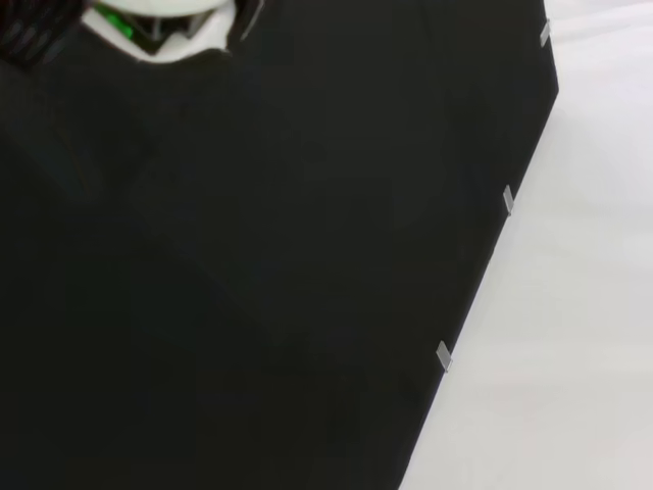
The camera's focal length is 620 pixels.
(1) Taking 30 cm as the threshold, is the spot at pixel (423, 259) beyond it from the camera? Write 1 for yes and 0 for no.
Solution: 1
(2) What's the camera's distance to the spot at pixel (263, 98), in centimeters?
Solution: About 45.6 cm
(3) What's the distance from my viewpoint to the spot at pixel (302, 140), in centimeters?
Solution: About 49.8 cm
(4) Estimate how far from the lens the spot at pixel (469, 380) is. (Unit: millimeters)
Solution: About 760 mm
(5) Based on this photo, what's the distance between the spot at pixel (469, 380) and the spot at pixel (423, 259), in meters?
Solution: About 0.171 m
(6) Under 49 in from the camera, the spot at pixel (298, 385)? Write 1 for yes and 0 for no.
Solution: 1
